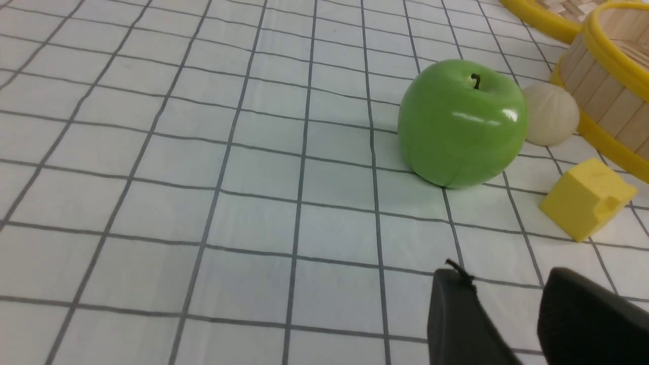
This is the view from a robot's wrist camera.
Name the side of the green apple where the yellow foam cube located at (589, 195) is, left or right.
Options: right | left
right
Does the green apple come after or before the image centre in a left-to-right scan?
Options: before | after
after
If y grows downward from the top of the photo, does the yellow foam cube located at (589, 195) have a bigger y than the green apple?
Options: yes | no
yes
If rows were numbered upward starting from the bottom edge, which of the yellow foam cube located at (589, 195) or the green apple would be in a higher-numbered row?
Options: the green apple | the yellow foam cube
the green apple
